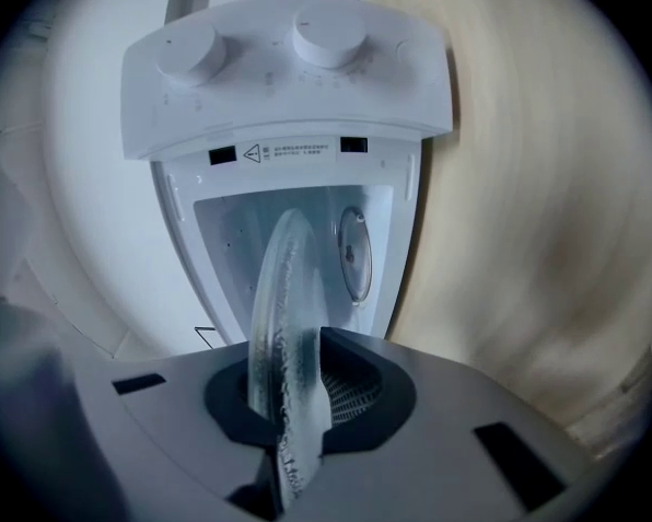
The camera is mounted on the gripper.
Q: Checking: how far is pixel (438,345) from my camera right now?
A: About 15.9 cm
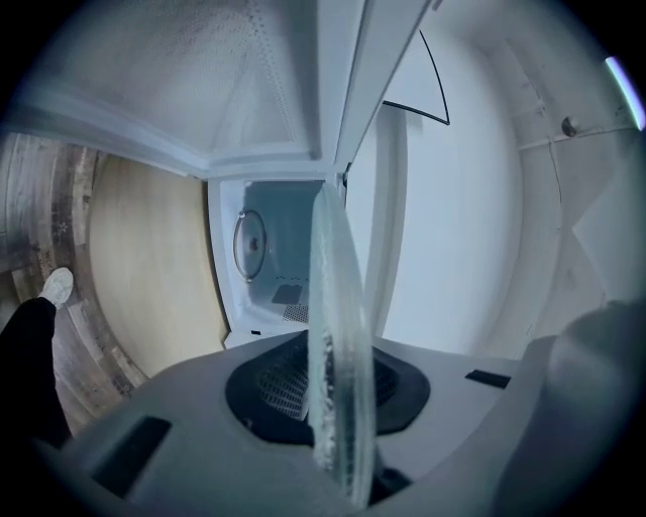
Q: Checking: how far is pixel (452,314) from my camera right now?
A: About 103.9 cm
